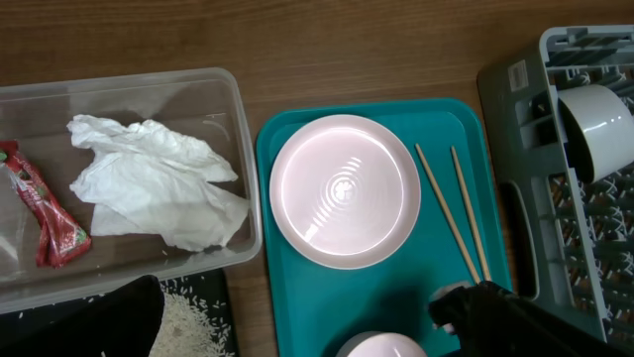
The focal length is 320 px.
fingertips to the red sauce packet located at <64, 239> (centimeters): 35.6
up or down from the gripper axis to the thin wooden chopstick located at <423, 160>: down
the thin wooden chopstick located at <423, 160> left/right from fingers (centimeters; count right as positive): 14.1
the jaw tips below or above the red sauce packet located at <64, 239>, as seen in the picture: below
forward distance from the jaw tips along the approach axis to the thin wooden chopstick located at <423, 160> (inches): 12.9
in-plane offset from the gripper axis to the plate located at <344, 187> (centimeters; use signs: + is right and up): 3.3, -11.5
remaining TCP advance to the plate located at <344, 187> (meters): 0.288
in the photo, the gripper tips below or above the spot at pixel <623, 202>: below
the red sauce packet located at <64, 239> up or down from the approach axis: down
